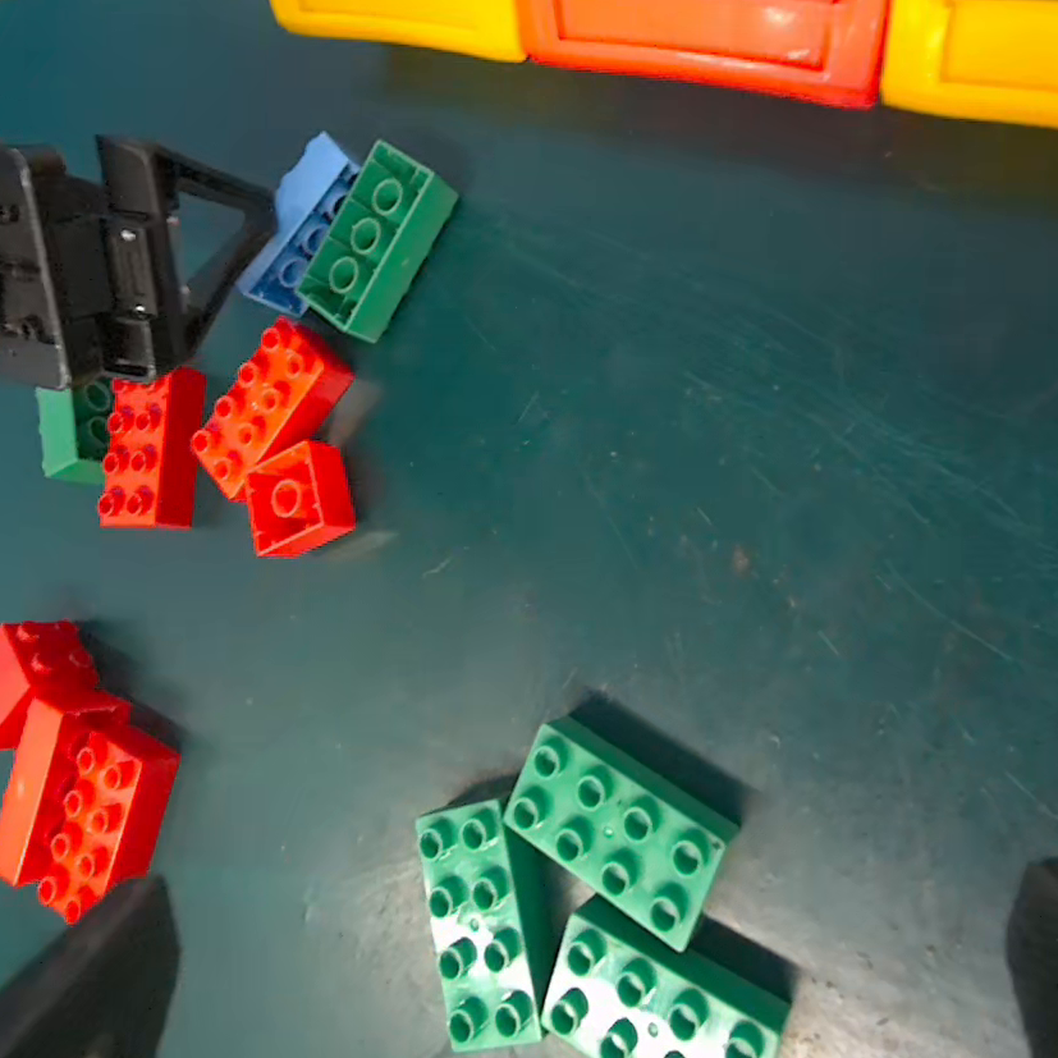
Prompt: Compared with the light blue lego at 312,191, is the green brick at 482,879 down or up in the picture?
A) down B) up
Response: A) down

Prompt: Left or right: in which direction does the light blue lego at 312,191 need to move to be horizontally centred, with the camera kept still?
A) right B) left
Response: A) right

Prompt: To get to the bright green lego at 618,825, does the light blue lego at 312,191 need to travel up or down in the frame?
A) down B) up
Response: A) down

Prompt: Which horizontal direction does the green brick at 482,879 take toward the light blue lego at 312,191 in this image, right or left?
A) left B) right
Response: A) left

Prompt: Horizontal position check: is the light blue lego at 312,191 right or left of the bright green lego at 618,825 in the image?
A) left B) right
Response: A) left

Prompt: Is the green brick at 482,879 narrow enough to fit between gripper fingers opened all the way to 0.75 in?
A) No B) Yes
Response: A) No

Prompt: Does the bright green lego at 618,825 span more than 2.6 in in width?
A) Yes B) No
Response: B) No

